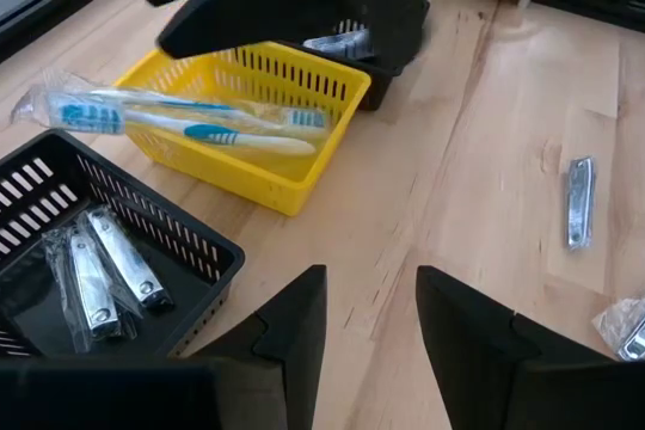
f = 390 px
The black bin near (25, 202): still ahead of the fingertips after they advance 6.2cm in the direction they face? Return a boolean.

true

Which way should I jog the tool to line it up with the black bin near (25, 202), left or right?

Easy: left.

